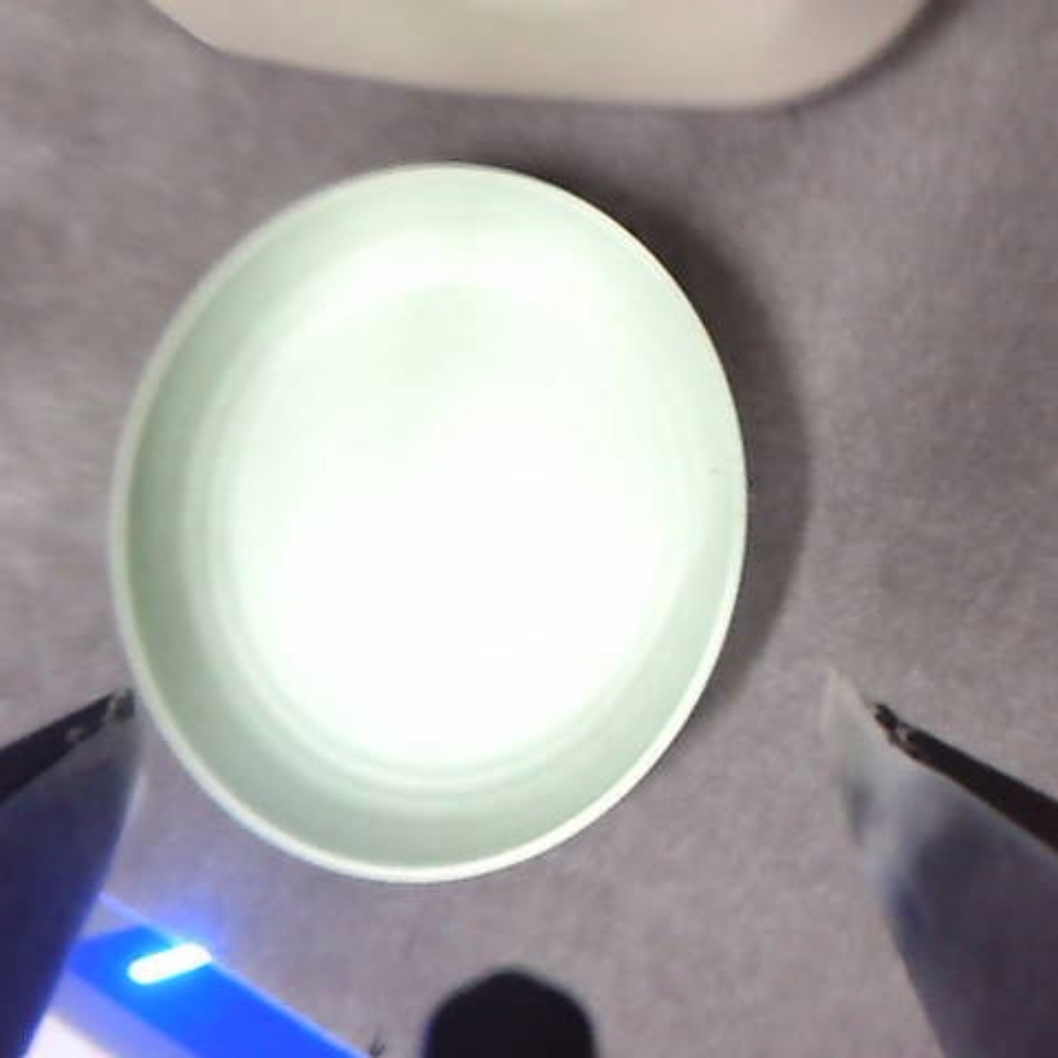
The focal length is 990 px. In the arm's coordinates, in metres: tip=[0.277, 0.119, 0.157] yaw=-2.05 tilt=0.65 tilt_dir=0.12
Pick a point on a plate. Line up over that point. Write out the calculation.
Plate: pixel (428, 530)
Where the gripper would land: (681, 703)
Offset right in the image ~ -0.080 m
Offset up in the image ~ 0.050 m
Image right, in the arm's axes = (cos(yaw), sin(yaw)) = (cos(-2.05), sin(-2.05)) = (-0.461, -0.887)
Image up, in the arm's axes = (-sin(yaw), cos(yaw)) = (0.887, -0.461)
Move = offset right * image right + offset up * image up = -0.080 * (-0.461, -0.887) + 0.050 * (0.887, -0.461) = (0.081, 0.048) m
Target = tip + move = (0.277, 0.119) + (0.081, 0.048) = (0.358, 0.167) m
Length of the move = sqrt(0.081**2 + 0.048**2) = 0.094 m
Lined up to begin with (within 0.02 m)? 0.094 >= 0.02, so no
